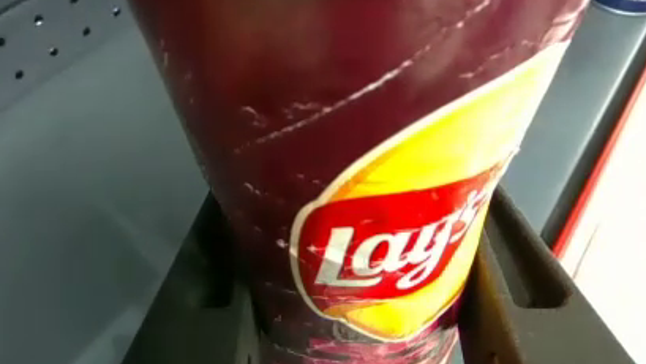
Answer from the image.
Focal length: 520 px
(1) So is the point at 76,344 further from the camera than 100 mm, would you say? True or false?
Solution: true
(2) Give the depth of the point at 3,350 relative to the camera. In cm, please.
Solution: approx. 22.3 cm
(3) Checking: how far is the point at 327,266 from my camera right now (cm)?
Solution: approx. 7.0 cm
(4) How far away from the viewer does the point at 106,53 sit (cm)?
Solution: approx. 33.5 cm
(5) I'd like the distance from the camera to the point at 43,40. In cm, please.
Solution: approx. 30.4 cm
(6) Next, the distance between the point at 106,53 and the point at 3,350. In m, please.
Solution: approx. 0.192 m
